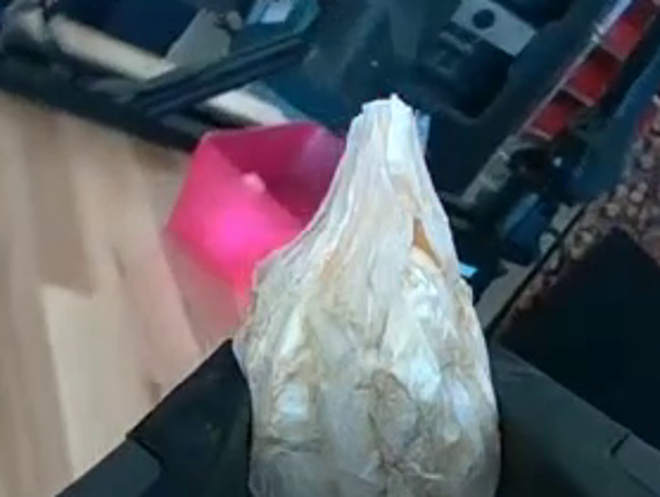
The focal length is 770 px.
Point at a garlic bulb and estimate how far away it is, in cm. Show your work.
Position in the image: (359, 343)
Edges: (242, 367), (483, 341)
Size in pixels = sqrt((483 - 242)^2 + (367 - 341)^2) = 242 px
True size ≈ 2.8 cm
Depth = focal length * true size / size in pixels = 770 * 2.8 / 242 = 8.9 cm
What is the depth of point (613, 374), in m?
1.997
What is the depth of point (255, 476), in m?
0.089
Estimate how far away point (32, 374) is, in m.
0.350
